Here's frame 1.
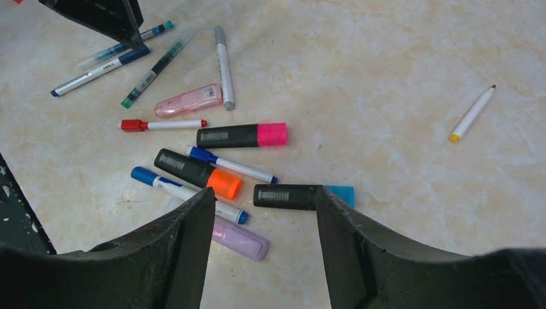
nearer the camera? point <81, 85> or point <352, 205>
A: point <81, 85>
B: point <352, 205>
B: point <352, 205>
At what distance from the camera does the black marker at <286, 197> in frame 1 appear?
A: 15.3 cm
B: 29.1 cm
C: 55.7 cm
B: 29.1 cm
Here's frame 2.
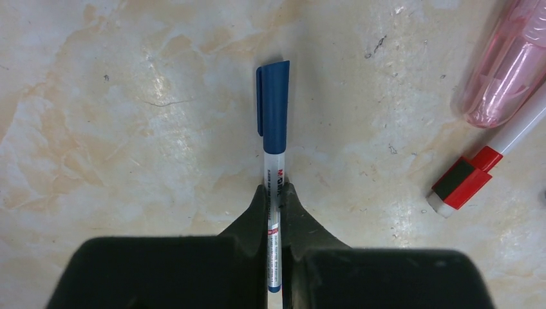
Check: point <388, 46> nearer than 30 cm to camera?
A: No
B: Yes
B: Yes
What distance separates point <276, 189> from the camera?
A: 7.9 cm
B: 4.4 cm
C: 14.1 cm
C: 14.1 cm
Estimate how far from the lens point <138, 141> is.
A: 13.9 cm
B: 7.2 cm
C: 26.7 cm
A: 13.9 cm
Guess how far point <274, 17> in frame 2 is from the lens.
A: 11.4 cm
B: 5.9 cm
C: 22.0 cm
A: 11.4 cm
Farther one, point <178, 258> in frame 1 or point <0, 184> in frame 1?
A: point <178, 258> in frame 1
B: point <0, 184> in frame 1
B: point <0, 184> in frame 1
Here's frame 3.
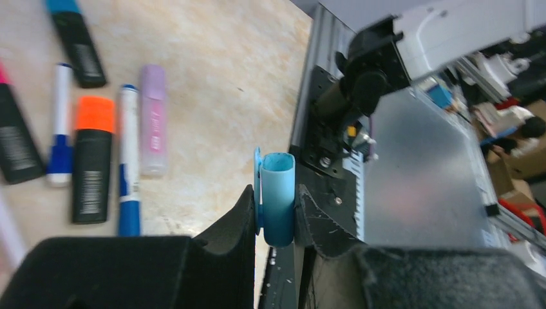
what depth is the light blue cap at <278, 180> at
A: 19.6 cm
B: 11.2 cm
B: 11.2 cm
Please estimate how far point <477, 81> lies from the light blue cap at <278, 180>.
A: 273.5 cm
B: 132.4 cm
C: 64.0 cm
B: 132.4 cm
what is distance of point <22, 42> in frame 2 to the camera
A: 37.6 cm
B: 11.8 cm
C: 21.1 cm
B: 11.8 cm
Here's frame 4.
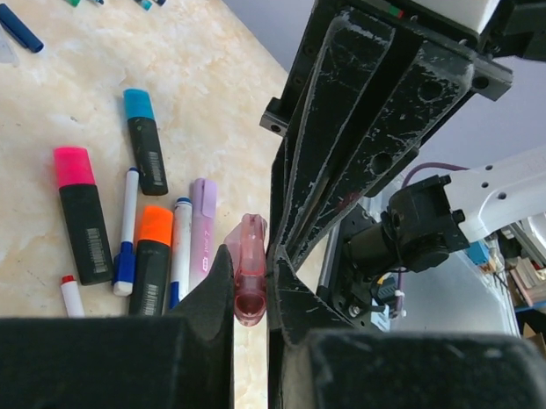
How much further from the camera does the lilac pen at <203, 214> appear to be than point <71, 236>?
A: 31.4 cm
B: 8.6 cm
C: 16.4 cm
B: 8.6 cm
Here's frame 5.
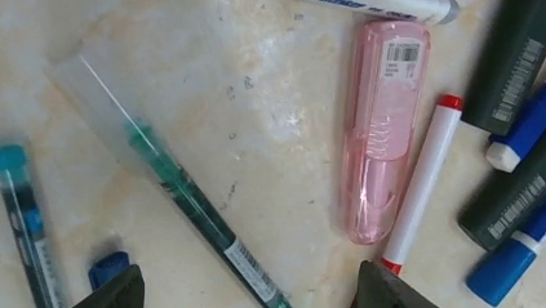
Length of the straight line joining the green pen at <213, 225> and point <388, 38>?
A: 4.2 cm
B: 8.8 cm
B: 8.8 cm
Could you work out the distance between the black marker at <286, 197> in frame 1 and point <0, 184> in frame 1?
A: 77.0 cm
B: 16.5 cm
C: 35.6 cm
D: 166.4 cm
C: 35.6 cm
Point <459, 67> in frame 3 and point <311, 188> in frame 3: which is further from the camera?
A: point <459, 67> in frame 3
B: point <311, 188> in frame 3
A: point <459, 67> in frame 3
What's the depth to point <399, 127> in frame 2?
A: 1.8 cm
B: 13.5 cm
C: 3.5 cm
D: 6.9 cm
B: 13.5 cm
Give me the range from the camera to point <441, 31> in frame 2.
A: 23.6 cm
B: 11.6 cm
B: 11.6 cm
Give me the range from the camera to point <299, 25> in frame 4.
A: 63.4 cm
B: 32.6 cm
A: 63.4 cm
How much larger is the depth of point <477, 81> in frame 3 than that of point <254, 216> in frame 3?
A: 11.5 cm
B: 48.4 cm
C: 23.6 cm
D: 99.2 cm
D: 99.2 cm
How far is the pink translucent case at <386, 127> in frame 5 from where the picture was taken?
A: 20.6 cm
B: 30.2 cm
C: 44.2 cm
A: 20.6 cm
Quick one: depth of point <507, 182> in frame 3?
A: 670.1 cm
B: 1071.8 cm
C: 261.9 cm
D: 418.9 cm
C: 261.9 cm
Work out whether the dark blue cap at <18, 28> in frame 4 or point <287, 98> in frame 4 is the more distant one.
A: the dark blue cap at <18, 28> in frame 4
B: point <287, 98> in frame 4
A: the dark blue cap at <18, 28> in frame 4
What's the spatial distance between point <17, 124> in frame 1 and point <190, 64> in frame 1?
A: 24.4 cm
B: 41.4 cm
A: 24.4 cm
